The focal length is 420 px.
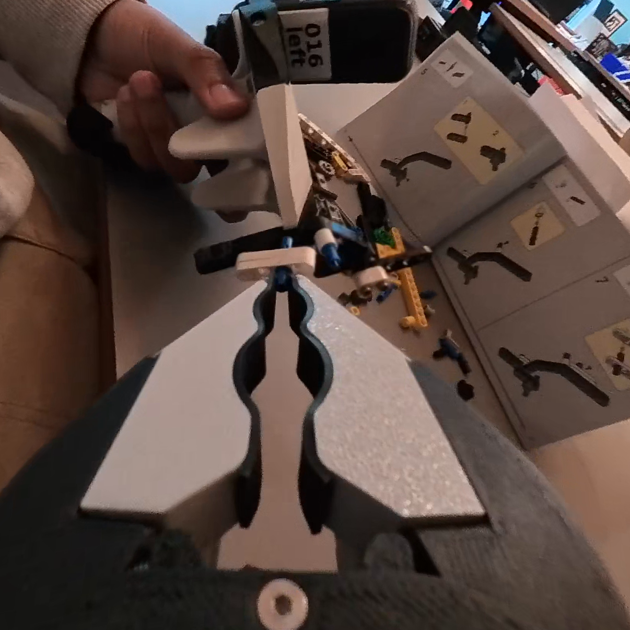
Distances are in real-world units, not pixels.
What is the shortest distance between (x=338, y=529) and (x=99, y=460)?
0.142ft

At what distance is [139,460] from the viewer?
69 millimetres

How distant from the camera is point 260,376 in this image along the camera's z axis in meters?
0.107

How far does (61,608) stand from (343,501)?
0.041m

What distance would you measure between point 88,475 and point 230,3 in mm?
554

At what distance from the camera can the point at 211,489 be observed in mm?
66

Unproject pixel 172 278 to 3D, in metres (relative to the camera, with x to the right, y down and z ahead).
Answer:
(-0.080, -0.020, 0.226)

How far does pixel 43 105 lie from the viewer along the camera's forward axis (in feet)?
0.954

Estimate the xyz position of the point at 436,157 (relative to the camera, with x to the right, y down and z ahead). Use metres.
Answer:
(0.101, -0.134, 0.370)

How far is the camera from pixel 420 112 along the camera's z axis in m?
0.394

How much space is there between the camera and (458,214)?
1.194ft

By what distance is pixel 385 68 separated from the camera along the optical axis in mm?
260

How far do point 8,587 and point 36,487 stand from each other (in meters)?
0.015

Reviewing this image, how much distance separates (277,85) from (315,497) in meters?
0.166

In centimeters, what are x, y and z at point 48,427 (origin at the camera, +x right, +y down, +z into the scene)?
(-11.9, 5.0, 17.8)

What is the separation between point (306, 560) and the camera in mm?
185

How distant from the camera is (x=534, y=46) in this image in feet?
6.735
